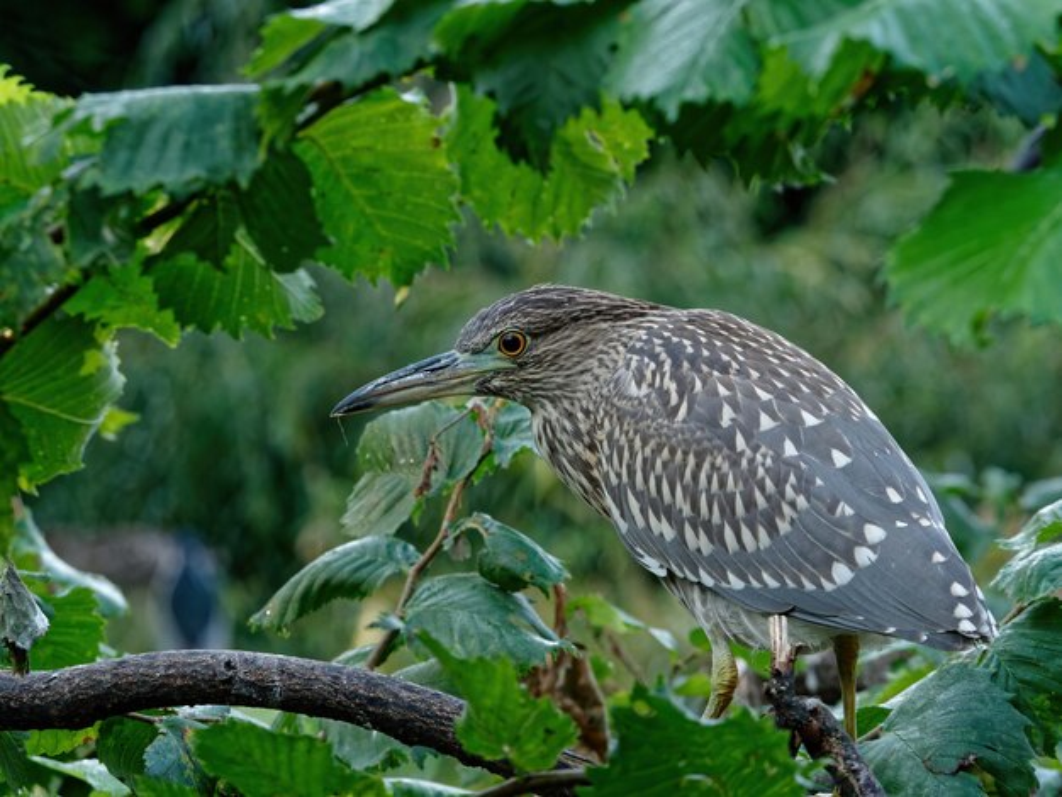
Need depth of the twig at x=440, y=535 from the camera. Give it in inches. 61.1
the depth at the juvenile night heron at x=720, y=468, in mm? 1816
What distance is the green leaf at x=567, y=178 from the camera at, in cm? 138.6
